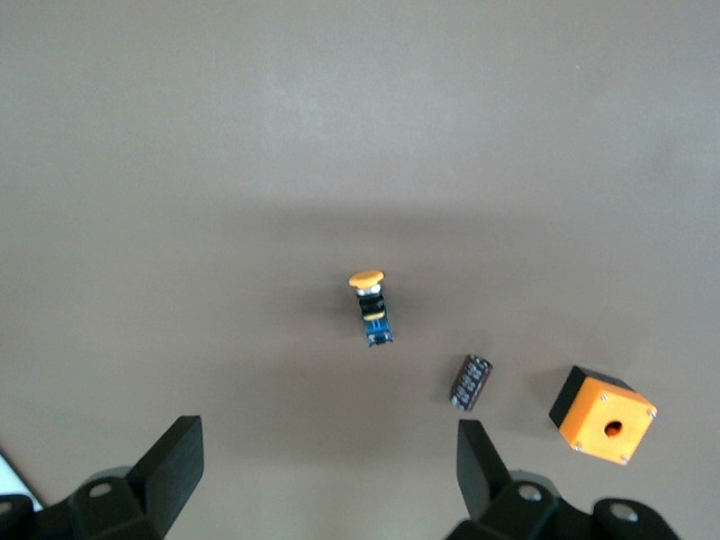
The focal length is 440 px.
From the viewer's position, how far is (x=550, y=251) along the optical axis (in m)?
0.496

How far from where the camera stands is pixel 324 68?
44.6cm

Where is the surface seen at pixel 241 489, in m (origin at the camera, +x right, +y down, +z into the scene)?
(-0.162, 0.291, 0.576)

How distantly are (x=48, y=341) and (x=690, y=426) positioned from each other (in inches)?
31.87

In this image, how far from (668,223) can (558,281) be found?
13.7 centimetres

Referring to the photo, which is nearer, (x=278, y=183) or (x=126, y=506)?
(x=126, y=506)

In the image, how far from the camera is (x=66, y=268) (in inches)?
19.58

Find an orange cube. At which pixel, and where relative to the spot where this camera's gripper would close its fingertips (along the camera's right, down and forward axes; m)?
(603, 416), offset (0.281, 0.103, 0.320)

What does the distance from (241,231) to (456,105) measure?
0.884ft

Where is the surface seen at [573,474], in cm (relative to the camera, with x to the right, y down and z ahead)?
(28.0, 26.9, 57.3)

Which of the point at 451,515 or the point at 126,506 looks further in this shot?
the point at 451,515

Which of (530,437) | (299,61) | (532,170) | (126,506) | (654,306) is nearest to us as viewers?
(126,506)

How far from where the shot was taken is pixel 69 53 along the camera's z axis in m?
0.441

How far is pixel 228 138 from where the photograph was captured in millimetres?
463

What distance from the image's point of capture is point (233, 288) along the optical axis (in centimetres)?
50.5

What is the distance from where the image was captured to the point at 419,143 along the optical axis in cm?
46.5

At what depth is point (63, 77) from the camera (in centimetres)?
44.6

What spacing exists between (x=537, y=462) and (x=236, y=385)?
15.82 inches
